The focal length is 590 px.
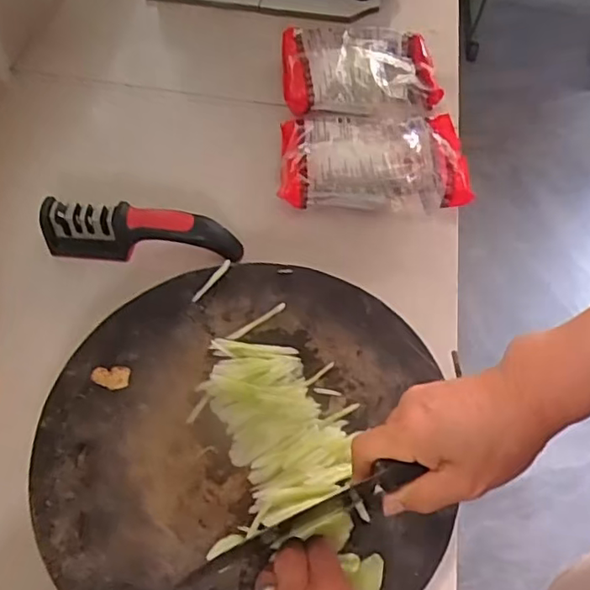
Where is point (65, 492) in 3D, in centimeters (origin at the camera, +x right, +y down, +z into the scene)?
(-17.4, 15.0, 44.8)

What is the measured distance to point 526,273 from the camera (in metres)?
1.426

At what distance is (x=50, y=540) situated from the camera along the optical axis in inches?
16.87

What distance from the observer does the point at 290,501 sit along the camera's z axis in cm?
43.7

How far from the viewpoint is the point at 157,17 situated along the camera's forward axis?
33.58 inches

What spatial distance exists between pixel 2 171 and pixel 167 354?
1.189 ft

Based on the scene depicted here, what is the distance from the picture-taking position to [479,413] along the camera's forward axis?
0.358m

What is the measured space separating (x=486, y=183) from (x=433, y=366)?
119.9 centimetres

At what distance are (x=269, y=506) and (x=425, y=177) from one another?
0.377m

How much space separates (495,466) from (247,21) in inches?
27.48

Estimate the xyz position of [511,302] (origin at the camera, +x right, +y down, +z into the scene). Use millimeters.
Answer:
(505, 17, 1379)

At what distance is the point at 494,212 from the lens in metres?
1.542

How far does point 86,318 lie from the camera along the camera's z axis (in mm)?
609

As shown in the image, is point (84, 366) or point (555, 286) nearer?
point (84, 366)

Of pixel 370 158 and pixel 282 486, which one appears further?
pixel 370 158

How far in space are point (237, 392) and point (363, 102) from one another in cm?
41.1

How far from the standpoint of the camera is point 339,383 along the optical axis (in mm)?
505

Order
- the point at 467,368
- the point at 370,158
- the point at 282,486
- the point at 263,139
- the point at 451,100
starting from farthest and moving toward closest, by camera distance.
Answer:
1. the point at 451,100
2. the point at 467,368
3. the point at 263,139
4. the point at 370,158
5. the point at 282,486

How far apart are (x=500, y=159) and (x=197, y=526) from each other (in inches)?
57.55

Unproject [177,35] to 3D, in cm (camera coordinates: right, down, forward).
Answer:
(-17.1, -37.7, 86.0)

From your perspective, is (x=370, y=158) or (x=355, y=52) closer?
(x=370, y=158)

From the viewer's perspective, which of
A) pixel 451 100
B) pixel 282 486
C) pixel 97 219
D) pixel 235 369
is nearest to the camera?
pixel 282 486

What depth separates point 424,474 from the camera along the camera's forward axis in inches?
14.58
